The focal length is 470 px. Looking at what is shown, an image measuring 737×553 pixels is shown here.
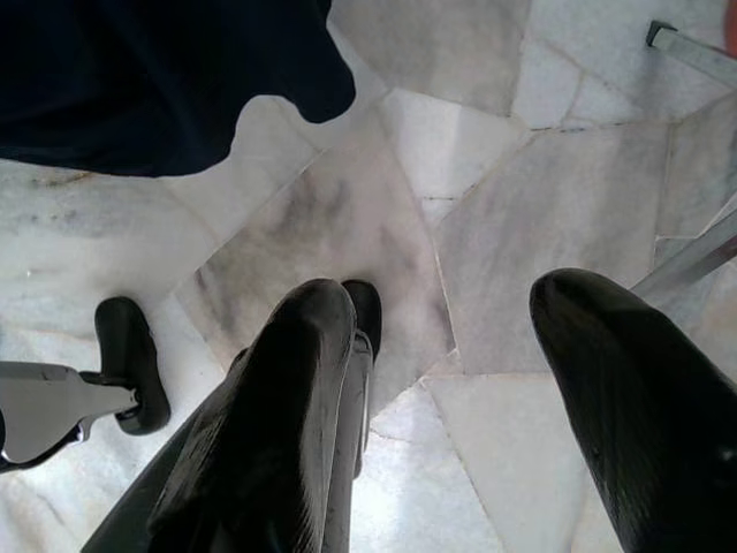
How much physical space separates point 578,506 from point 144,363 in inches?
25.16

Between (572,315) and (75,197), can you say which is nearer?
(572,315)

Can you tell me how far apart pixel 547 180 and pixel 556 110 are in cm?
9.3

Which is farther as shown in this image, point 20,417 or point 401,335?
point 401,335

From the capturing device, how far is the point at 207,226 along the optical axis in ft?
2.100

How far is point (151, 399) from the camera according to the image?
2.081 feet

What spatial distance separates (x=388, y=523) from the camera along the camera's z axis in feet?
2.219

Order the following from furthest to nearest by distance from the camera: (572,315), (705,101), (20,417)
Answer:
(705,101) > (20,417) > (572,315)

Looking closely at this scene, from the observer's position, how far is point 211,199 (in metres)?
0.636

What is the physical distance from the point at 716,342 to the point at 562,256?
9.57 inches

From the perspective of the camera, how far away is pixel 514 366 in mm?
638

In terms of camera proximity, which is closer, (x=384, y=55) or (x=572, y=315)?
(x=572, y=315)

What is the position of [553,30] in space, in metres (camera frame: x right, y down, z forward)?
(0.243, -0.314, 0.605)

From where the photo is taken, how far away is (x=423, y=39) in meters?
0.609

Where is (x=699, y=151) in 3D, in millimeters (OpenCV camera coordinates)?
(439, -158, 612)

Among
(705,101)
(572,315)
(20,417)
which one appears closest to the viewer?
(572,315)

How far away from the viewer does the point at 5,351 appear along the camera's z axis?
0.681 meters

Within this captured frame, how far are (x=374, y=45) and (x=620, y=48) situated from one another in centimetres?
32.1

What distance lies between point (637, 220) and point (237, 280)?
1.809 feet

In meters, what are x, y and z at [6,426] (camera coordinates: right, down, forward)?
(-0.295, 0.128, 0.378)

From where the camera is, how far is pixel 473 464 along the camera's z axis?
65.5 cm

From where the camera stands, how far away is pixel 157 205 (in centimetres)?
63.9

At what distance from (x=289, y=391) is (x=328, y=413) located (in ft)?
0.053
